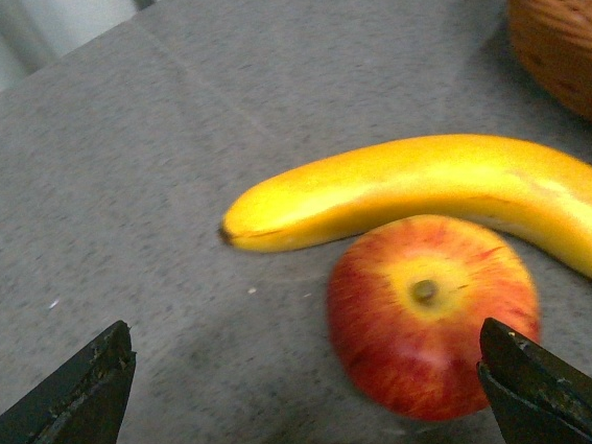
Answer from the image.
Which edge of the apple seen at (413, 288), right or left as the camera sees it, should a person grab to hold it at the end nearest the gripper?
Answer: left
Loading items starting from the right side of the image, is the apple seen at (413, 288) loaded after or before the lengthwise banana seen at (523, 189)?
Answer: after
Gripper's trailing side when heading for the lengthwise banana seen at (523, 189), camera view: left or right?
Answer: left
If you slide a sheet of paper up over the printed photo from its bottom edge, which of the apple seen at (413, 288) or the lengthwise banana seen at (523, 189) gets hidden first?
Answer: the apple
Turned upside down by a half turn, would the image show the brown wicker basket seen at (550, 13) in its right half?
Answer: no
